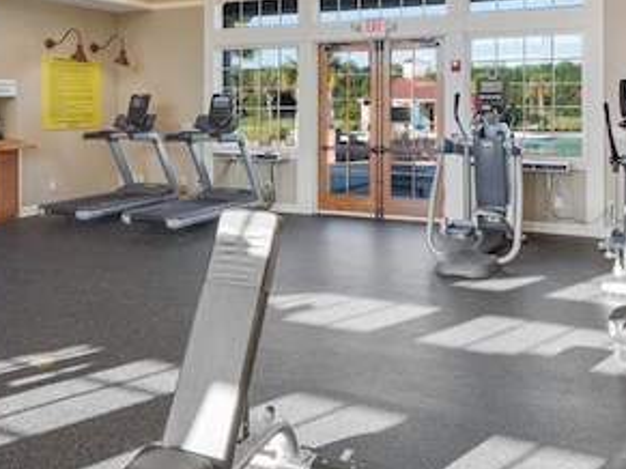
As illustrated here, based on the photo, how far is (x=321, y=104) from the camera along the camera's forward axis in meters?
9.30

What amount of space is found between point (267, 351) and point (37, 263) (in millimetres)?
3209

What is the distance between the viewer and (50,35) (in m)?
9.35

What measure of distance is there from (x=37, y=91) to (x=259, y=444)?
7793 millimetres

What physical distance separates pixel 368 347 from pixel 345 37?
17.8 feet

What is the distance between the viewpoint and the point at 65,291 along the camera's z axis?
18.6 ft

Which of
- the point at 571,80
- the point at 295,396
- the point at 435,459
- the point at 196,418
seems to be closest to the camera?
the point at 196,418

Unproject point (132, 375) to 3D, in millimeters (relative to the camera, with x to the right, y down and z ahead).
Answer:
(-958, 724, 3964)

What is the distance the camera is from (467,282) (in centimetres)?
606

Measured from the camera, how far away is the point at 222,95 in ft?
29.2

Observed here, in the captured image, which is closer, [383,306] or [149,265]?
[383,306]

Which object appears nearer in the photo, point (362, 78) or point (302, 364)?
point (302, 364)

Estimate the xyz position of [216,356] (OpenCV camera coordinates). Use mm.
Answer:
(-323, 390, 2485)

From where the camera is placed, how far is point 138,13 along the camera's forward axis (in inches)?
401

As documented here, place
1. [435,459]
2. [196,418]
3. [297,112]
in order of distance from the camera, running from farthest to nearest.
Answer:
[297,112]
[435,459]
[196,418]

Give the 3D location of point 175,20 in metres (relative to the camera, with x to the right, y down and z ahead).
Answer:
(-1.95, -3.02, 9.93)

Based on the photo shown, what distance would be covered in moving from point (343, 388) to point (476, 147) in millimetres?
3478

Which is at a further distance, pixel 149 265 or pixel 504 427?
pixel 149 265

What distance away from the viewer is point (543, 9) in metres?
7.91

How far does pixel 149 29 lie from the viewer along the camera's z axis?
33.2ft

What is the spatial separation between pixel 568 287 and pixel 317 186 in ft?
13.7

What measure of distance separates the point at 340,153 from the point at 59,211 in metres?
3.60

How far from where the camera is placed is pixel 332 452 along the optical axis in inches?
125
